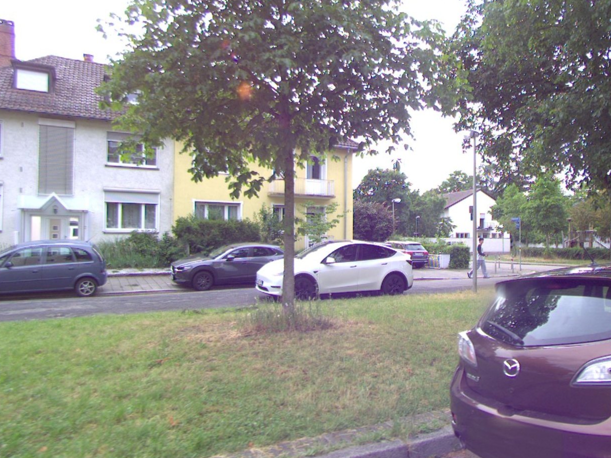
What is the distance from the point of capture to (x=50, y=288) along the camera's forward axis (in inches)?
627

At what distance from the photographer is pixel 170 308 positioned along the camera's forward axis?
10.8 metres

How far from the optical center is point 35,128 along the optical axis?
2295 cm

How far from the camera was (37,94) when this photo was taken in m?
23.7

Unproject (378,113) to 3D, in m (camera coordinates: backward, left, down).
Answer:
(-7.18, -1.08, -1.64)

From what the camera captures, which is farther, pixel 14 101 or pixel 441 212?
pixel 441 212

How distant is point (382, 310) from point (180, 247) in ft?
46.9

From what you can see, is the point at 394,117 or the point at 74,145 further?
the point at 74,145

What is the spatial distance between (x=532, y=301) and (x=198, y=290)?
1373 centimetres

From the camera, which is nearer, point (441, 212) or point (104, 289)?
point (104, 289)

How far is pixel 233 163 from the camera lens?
32.6 feet

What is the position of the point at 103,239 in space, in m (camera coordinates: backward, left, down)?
(-23.83, 9.12, 0.45)

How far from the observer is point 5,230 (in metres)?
22.5

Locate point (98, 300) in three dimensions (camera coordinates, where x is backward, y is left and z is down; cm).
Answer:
(-1359, 533, 178)

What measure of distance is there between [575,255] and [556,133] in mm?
30879

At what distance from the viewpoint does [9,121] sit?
22.6 meters

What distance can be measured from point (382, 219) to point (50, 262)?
24720 mm

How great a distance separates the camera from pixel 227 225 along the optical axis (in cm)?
2178

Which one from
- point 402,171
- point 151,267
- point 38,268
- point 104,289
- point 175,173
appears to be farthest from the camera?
point 402,171

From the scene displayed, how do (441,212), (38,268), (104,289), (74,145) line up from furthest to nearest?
(441,212), (74,145), (104,289), (38,268)

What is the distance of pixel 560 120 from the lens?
12.6m

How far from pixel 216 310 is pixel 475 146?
10152 mm

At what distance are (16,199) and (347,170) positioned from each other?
52.7 ft
